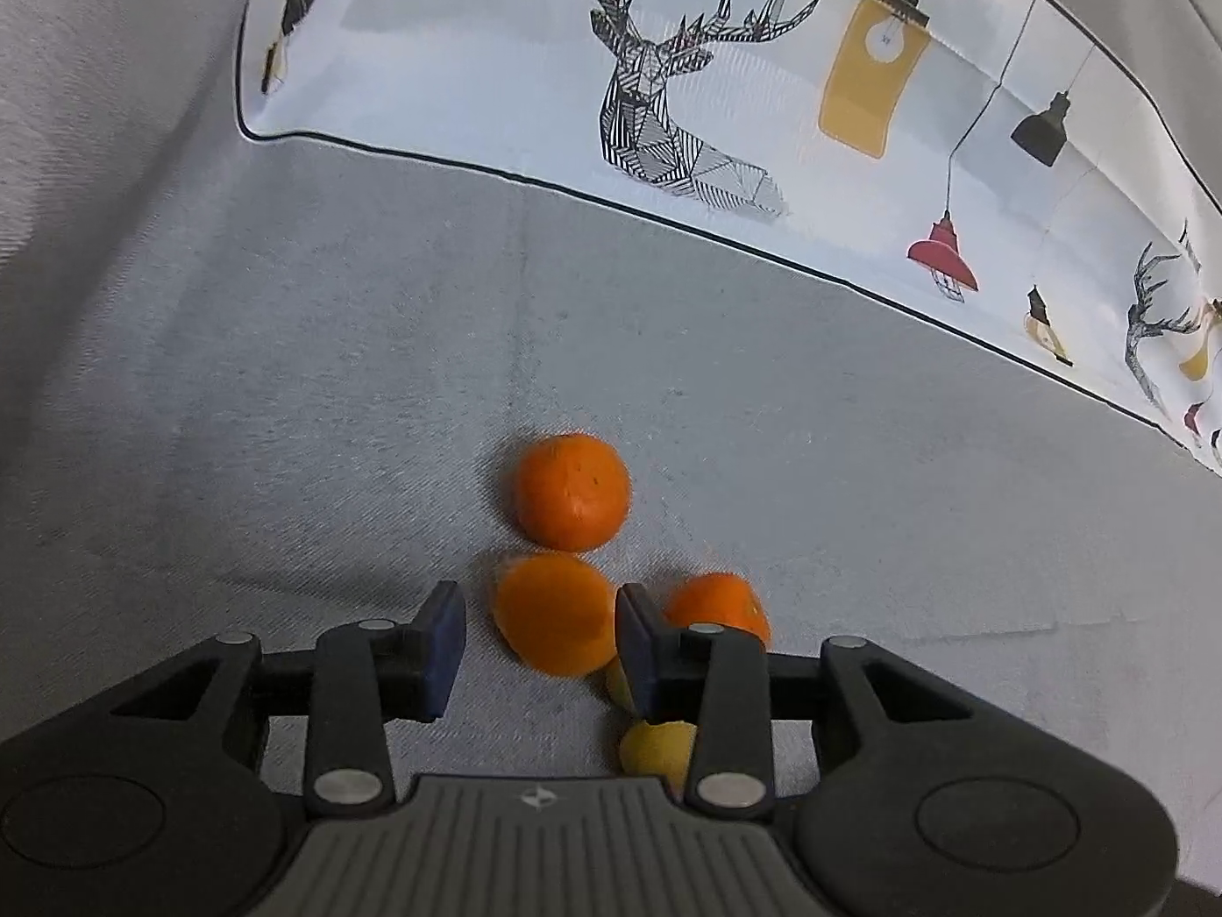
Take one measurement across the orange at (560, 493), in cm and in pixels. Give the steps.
True span: about 3.9 cm
Opposite edges: (514, 493), (630, 493)
Apparent span = 630 - 514 = 116 px
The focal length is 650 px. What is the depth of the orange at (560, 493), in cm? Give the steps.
Depth = focal length * true span / apparent span = 650 * 3.9 / 116 = 21.9 cm
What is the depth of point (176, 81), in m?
0.167
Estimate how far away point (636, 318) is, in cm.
28.6
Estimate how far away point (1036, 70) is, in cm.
32.8
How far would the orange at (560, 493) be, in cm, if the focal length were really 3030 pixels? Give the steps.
Depth = focal length * true span / apparent span = 3030 * 3.9 / 116 = 101.9 cm
